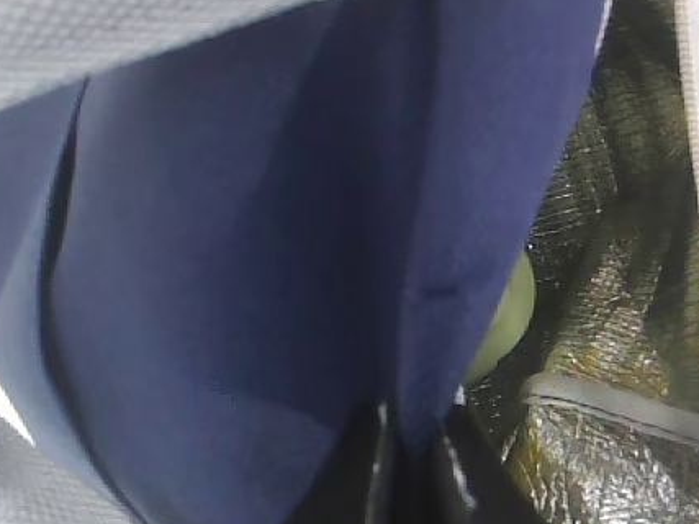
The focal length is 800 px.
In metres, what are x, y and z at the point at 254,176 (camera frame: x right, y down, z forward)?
(-0.015, -0.013, 0.125)

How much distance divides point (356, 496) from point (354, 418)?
22 millimetres

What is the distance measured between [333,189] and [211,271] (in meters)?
0.024

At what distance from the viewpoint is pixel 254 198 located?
0.126 meters

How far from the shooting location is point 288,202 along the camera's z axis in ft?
0.411

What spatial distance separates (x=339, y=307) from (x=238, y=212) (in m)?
0.022

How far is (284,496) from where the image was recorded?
13.4 cm

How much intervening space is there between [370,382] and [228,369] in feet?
0.079

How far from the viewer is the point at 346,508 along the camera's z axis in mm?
87

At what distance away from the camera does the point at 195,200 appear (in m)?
0.127

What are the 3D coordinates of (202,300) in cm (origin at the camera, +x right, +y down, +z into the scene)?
(-2.3, 0.6, 13.0)

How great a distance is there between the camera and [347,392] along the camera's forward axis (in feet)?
0.418

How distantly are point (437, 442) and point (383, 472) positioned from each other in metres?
0.010

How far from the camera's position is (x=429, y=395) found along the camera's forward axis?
0.113 metres

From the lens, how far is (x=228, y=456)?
0.136 m

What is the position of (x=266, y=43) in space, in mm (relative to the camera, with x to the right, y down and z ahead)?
(-12, -32, 120)

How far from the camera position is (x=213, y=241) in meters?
0.128
